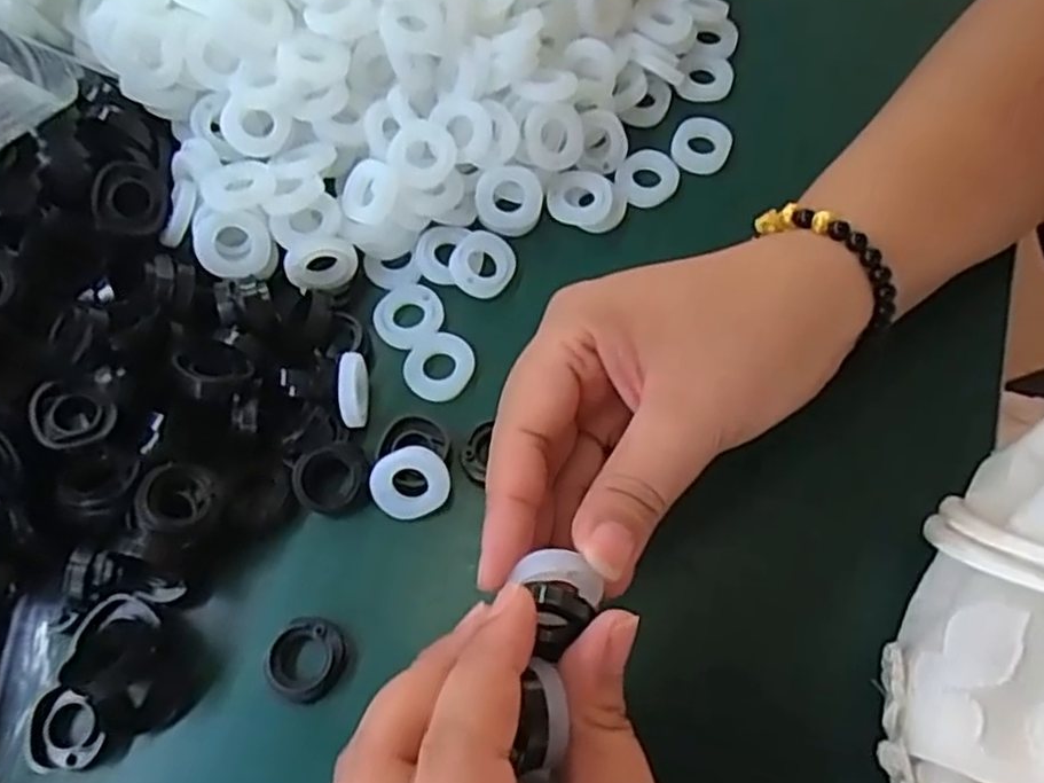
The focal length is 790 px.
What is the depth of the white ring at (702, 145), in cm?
34.5
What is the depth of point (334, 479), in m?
0.28
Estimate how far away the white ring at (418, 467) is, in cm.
27.6
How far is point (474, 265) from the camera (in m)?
0.31
